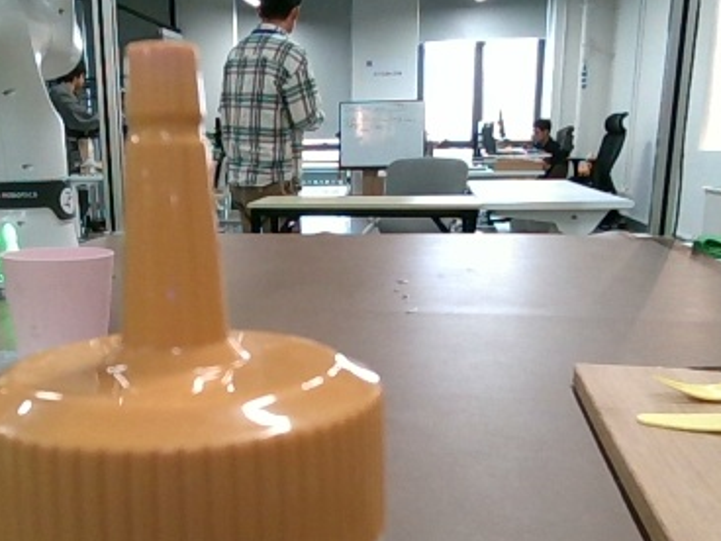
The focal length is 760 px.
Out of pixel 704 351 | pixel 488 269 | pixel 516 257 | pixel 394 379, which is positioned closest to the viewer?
pixel 394 379

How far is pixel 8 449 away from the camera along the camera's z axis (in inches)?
2.98

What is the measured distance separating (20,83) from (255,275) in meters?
0.420

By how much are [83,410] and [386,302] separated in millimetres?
875

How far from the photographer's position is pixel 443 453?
0.480 metres

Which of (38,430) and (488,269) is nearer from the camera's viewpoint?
(38,430)

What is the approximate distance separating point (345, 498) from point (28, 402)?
3.7 cm

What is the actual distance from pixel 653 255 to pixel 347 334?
78.4 centimetres

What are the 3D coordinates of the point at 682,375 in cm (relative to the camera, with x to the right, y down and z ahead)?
(24.2, 8.1, 59.7)

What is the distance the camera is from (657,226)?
1.659m

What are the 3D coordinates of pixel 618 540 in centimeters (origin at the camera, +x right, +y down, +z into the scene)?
(12.6, 13.2, 37.6)

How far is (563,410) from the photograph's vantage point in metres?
0.566

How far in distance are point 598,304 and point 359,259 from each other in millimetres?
475

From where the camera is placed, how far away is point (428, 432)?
515 millimetres

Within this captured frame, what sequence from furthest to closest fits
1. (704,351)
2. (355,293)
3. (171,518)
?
(355,293) → (704,351) → (171,518)

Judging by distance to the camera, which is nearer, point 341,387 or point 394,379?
point 341,387

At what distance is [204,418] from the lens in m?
0.078

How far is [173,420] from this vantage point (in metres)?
0.077

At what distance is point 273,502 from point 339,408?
1.4 centimetres

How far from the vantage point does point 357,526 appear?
8.6 cm

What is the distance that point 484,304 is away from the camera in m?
0.941

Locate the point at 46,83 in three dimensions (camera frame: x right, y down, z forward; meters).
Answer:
(-0.421, -0.251, 0.998)
